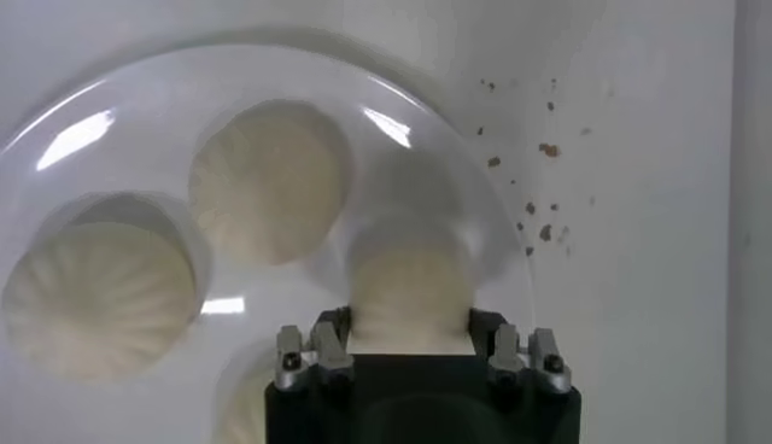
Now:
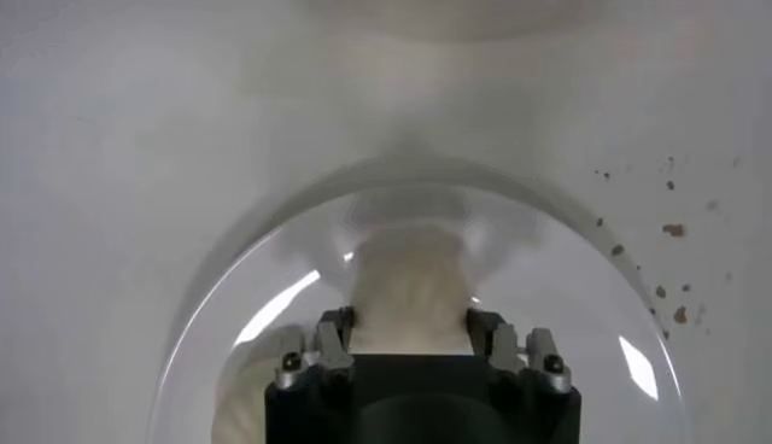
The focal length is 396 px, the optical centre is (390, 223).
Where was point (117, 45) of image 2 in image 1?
out of view
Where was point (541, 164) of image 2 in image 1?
[428, 65]
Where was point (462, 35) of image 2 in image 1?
out of view
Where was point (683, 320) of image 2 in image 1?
[547, 238]
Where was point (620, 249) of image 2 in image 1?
[497, 161]
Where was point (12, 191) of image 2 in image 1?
out of view
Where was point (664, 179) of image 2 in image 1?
[545, 99]
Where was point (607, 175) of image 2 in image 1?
[492, 86]
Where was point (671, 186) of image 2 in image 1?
[551, 107]
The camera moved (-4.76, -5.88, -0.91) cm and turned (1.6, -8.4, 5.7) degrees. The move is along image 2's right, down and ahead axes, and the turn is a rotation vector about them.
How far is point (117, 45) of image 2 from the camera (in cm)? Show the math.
In image 1: out of view, so can't triangulate
Depth ≈ 25.1 cm
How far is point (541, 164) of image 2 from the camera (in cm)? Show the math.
In image 1: (428, 65)
Lens distortion: small
With the camera's turn undone = (428, 65) rotated by (-1.6, 8.4, -5.7) degrees = (471, 68)
Shift in y = 68 − 164 = -96 px
Pixels from centre = 68 − 223 = -155 px
Depth = (focal length × move down − pixels from centre × move ahead) ÷ shift = (396 × (-5.88) − (-155) × (-0.91)) ÷ (-96) = (-2328.48 − 141.05) ÷ (-96) = -2469.53 ÷ (-96) = 25.7 cm
